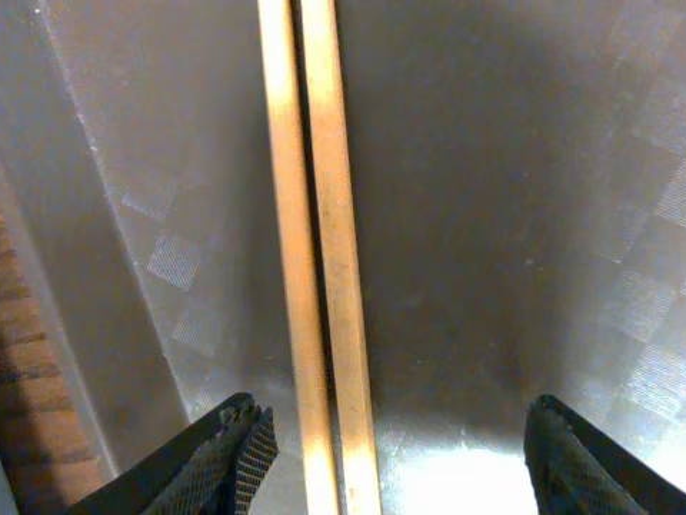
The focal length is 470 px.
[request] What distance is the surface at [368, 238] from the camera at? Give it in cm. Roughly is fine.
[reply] 11 centimetres
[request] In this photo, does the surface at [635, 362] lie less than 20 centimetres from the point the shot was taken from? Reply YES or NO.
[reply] YES
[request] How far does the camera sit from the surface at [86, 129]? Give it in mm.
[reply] 121 millimetres
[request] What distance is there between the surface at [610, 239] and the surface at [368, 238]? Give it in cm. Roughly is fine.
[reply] 5 centimetres
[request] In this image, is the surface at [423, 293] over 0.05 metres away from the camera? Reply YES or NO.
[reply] YES
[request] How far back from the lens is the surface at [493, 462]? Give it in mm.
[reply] 105 millimetres
